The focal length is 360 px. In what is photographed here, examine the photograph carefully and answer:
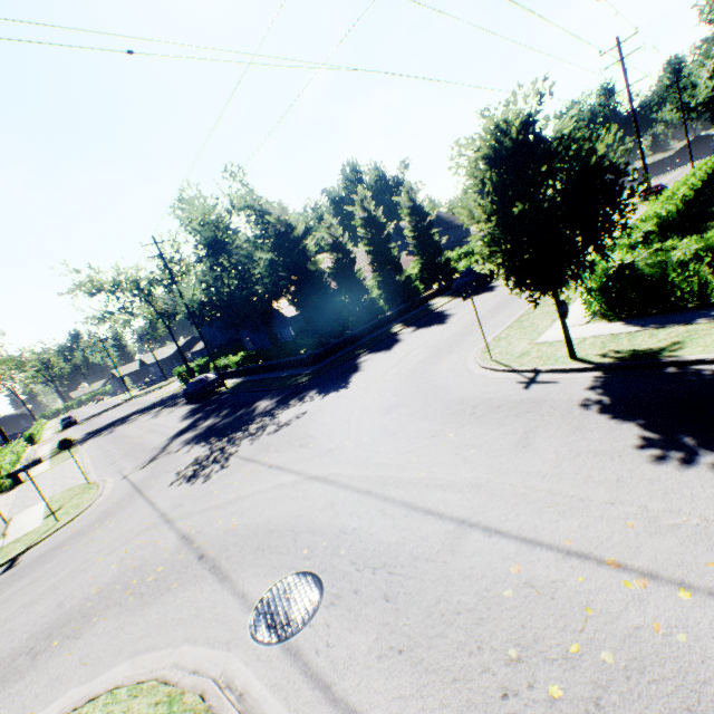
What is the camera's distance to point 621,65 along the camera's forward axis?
2283 cm

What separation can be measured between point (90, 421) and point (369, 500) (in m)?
56.7

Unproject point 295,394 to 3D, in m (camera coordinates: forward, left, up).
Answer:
(17.62, 3.06, -1.85)

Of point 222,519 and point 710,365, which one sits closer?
point 710,365

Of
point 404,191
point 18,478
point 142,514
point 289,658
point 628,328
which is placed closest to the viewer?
point 289,658

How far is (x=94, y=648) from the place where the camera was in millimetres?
5855

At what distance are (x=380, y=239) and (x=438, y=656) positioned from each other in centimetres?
2855

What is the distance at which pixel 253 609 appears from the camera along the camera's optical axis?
17.5 feet

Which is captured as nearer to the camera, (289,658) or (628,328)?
(289,658)

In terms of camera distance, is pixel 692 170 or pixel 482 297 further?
pixel 692 170

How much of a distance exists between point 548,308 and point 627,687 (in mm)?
13677

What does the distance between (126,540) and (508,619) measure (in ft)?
31.2

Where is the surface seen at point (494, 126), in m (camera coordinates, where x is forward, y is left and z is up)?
(8.22, -3.17, 5.30)

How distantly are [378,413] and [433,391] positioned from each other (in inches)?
71.4

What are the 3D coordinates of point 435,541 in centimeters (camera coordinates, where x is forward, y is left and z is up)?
(527, -116, -273)

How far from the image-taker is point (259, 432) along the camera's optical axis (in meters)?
13.9

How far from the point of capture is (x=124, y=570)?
25.7ft

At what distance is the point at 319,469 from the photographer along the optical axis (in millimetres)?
8898

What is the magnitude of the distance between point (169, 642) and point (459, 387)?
842 cm

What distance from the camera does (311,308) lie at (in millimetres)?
24672

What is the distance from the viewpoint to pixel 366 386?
14.2 metres

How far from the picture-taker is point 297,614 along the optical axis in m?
4.97

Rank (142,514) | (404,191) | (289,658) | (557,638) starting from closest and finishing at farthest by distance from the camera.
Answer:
1. (557,638)
2. (289,658)
3. (142,514)
4. (404,191)
